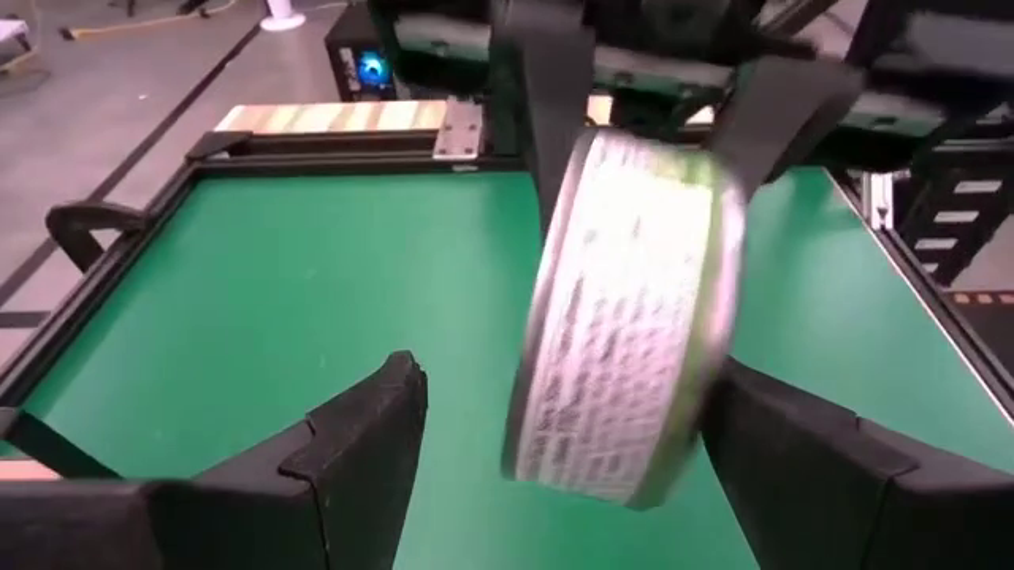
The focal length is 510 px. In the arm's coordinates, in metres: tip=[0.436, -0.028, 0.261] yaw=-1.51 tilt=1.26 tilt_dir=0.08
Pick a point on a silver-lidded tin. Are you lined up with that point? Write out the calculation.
Silver-lidded tin: pixel (631, 315)
Going straight down, the gripper lands at: (559, 379)
Offset right in the picture ≈ 0.012 m
Offset up in the picture ≈ -0.007 m, after correcting for the viewing angle (in raw pixels, the point is above the landing spot)
Picture right, in the arm's axes = (cos(yaw), sin(yaw)) = (cos(-1.51), sin(-1.51)) = (0.061, -0.998)
Picture up, in the arm's axes = (-sin(yaw), cos(yaw)) = (0.998, 0.061)
Move = offset right * picture right + offset up * picture up = 0.012 * (0.061, -0.998) + (-0.007) * (0.998, 0.061) = (-0.006, -0.012) m
New position = tip + move = (0.436, -0.028) + (-0.006, -0.012) = (0.430, -0.040) m
Length of the move = sqrt((-0.006)^2 + (-0.012)^2) = 0.013 m
Lined up (within 0.02 m)? 0.013 < 0.02, so yes
